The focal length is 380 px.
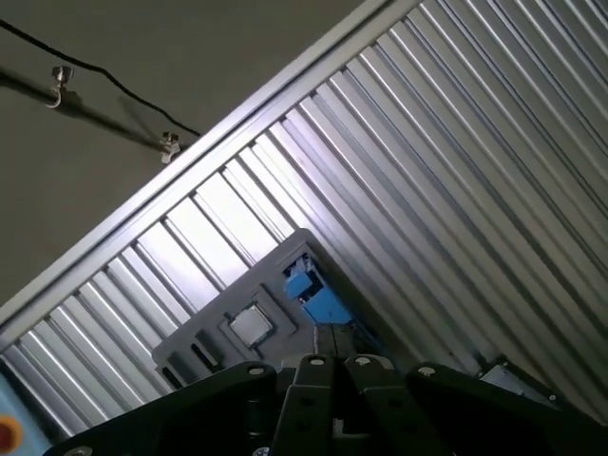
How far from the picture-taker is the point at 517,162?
1.257 feet

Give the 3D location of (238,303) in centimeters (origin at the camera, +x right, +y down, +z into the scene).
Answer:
(-6.5, 7.1, 37.3)

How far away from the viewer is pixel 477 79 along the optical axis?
38.0 cm

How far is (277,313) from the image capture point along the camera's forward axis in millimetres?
367

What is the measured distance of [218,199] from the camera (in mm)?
379

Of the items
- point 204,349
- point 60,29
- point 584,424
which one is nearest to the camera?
point 584,424

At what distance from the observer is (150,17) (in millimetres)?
1045

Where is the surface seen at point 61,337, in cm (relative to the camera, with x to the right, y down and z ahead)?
(-25.0, 10.8, 38.1)

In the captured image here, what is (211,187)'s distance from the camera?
378 mm

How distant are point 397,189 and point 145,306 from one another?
0.928 ft

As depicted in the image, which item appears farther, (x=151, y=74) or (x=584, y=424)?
(x=151, y=74)

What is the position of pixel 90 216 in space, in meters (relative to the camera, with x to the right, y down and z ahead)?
(-0.604, -0.046, 1.052)

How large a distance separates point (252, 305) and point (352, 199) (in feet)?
0.479

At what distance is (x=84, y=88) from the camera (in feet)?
3.451

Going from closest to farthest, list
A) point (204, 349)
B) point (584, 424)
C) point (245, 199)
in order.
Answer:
point (584, 424), point (204, 349), point (245, 199)

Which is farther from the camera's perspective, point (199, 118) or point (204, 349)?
point (199, 118)

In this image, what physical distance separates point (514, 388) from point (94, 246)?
43.8cm

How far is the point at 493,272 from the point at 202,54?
0.978 meters

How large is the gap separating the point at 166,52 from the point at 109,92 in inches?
7.75

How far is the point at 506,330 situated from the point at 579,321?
7.8 centimetres

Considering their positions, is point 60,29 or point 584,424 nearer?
point 584,424

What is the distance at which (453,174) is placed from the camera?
1.257ft

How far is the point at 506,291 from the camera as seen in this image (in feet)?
1.273
